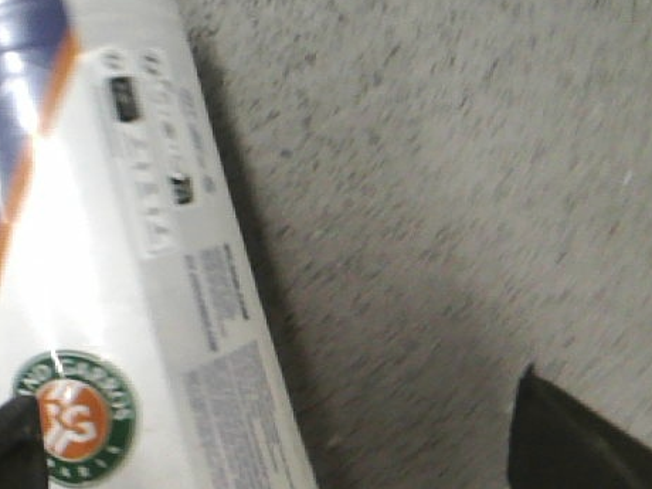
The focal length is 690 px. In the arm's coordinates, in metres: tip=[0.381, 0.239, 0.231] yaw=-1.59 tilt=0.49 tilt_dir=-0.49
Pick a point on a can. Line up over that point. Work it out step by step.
Can: at (41, 80)
Going straight down, the gripper lands at: (245, 410)
Error right in the image ≈ -0.040 m
Error up in the image ≈ 0.065 m
Image right, in the arm's axes = (cos(yaw), sin(yaw)) = (cos(-1.59), sin(-1.59)) = (-0.019, -1.000)
Image up, in the arm's axes = (-sin(yaw), cos(yaw)) = (1.000, -0.019)
Move = error right × image right + error up × image up = -0.040 × (-0.019, -1.000) + 0.065 × (1.000, -0.019) = (0.066, 0.039) m
Target = tip + move = (0.381, 0.239) + (0.066, 0.039) = (0.447, 0.278) m
Length of the move = √(0.066² + 0.039²) = 0.077 m
Lined up already (within 0.02 m)? 0.077 ≥ 0.02, so no
